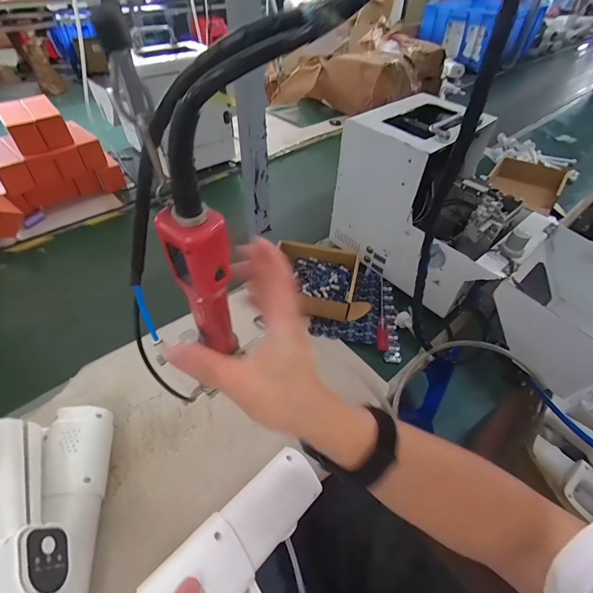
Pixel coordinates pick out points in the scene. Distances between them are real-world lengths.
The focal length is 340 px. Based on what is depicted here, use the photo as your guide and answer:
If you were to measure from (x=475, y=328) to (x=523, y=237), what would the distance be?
180mm

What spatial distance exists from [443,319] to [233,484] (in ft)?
1.49

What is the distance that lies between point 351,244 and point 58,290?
66.9 centimetres

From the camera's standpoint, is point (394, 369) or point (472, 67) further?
point (472, 67)

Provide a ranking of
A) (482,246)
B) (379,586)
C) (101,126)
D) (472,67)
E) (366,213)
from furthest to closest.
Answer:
(472,67)
(101,126)
(366,213)
(482,246)
(379,586)

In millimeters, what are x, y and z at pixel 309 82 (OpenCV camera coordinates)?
(48, -792, 1262)

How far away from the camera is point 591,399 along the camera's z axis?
2.598 feet

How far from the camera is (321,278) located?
2.116 ft

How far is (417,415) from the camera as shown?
125.0cm

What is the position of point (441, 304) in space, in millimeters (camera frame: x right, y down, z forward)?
(264, 14, 619)

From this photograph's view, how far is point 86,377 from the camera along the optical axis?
531 millimetres

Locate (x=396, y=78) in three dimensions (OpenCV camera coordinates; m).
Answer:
(0.330, -0.716, 1.118)

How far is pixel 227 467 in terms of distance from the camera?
1.507 ft

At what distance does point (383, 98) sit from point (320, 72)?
0.882ft

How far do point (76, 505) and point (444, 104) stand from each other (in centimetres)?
81.7

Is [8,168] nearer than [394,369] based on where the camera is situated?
No

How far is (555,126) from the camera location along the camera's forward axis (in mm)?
1284

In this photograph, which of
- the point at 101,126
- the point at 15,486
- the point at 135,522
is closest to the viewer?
the point at 15,486

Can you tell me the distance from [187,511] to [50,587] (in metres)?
0.15

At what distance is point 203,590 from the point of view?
0.29 metres

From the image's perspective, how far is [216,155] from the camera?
3.111 ft

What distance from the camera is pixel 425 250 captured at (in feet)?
1.29

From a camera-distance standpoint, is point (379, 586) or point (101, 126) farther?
point (101, 126)
